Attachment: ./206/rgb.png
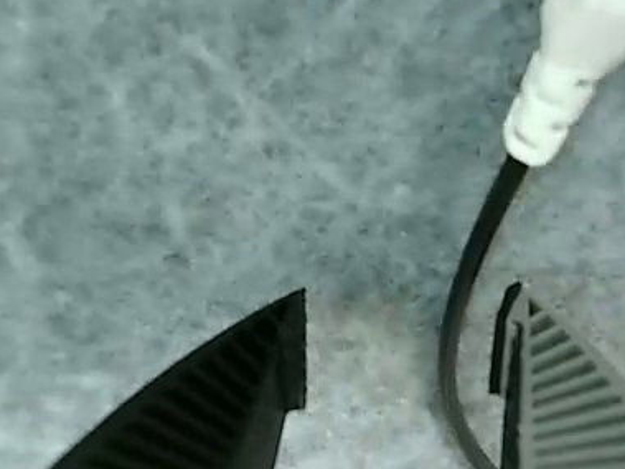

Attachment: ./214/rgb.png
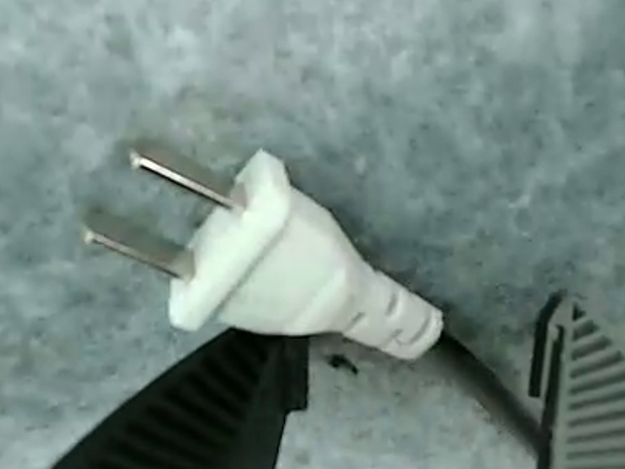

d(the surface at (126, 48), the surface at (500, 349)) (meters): 0.080
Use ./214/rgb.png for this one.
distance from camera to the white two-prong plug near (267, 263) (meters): 0.098
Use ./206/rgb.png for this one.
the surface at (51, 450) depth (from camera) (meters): 0.146
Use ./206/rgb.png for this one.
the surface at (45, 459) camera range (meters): 0.148
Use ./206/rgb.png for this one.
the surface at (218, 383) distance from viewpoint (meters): 0.107
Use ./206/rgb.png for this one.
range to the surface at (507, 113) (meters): 0.105
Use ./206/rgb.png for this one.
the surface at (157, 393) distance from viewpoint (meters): 0.103
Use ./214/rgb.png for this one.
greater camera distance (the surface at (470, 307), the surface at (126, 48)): surface at (470, 307)
